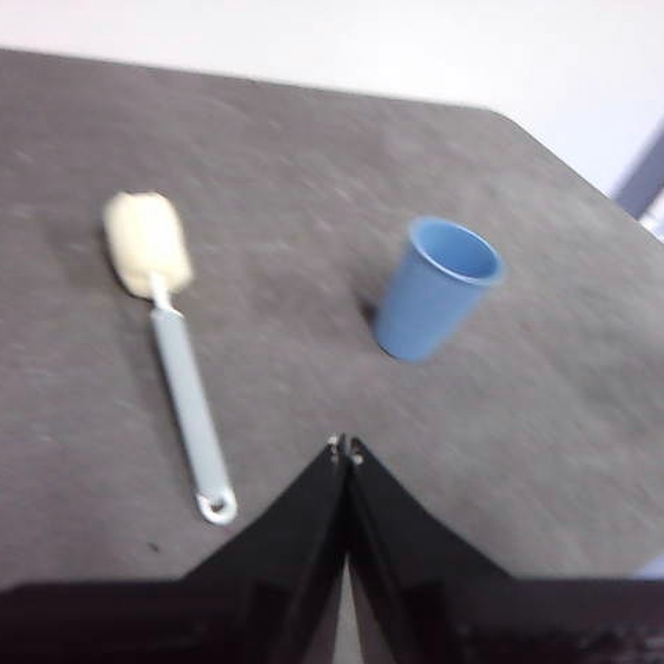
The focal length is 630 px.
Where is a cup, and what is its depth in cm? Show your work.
Location: (412, 305)
Opposite edges: (414, 361), (465, 228)
Size in the image = sqrt((465 - 414)**2 + (361 - 228)**2) = 142 px
Actual size ~ 12.5 cm
Distance = focal length * actual size / size in the image = 630 * 12.5 / 142 = 55.5 cm
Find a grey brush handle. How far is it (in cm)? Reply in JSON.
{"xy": [216, 498], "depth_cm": 37.6}
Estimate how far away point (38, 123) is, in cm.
61.4
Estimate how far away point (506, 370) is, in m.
0.603
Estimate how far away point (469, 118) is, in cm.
112.9
